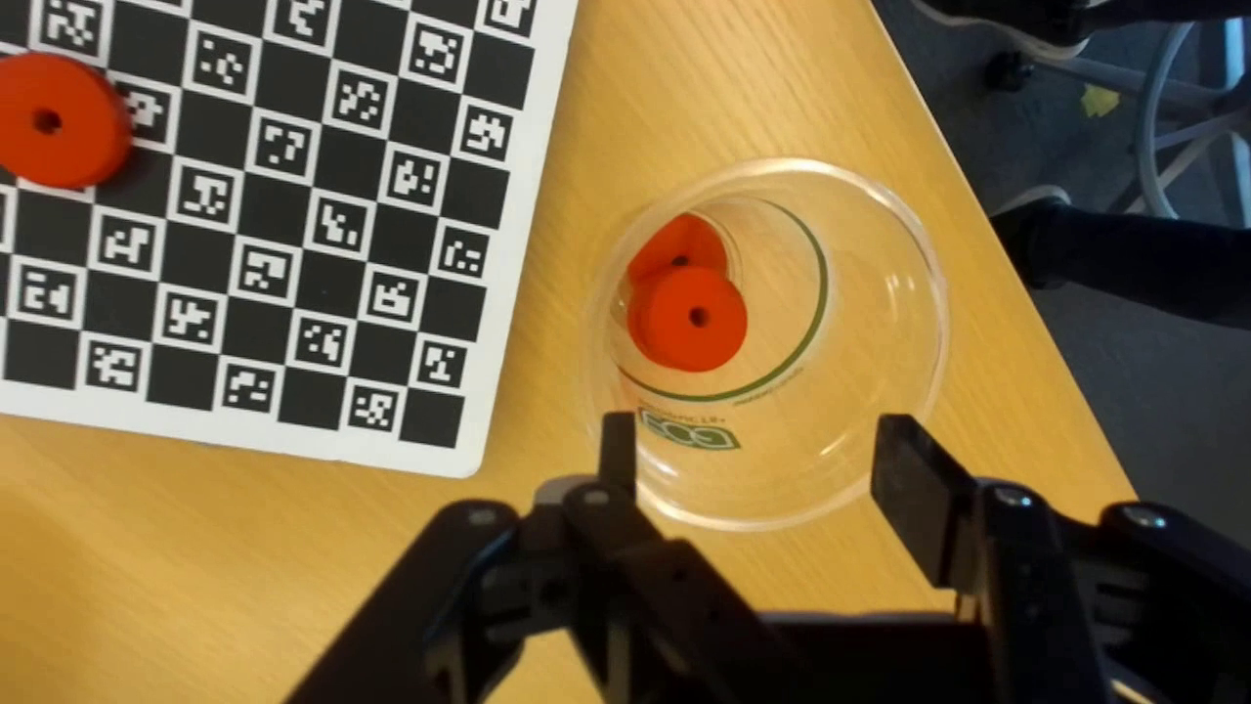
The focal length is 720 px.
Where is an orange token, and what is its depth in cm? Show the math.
Pixel: (63, 109)
Edge pixels: (65, 58), (65, 188)
Span in pixels = 188 - 58 = 130 px
Physical span ≈ 3.6 cm
Depth = focal length · physical span / span in pixels = 720 · 3.6 / 130 = 19.9 cm
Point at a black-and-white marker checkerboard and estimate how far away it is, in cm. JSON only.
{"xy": [258, 294], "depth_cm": 23.4}
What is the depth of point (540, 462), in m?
0.29
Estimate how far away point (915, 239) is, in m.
0.17
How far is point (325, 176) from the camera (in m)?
0.23
